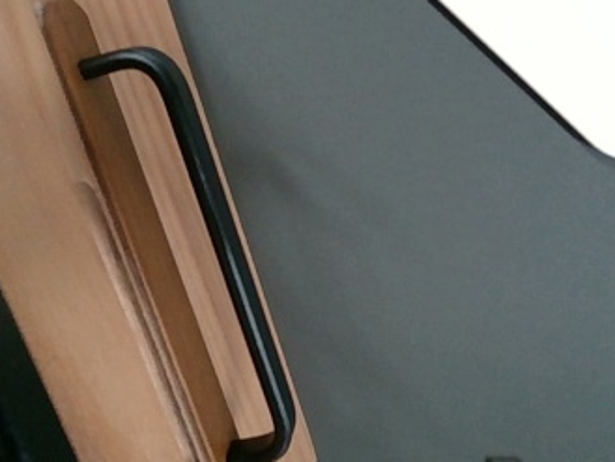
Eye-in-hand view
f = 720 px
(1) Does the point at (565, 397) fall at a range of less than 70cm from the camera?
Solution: yes
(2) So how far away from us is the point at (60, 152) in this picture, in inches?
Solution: roughly 8.8in
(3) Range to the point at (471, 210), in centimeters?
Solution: roughly 37.9cm
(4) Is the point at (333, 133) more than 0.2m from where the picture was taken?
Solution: yes
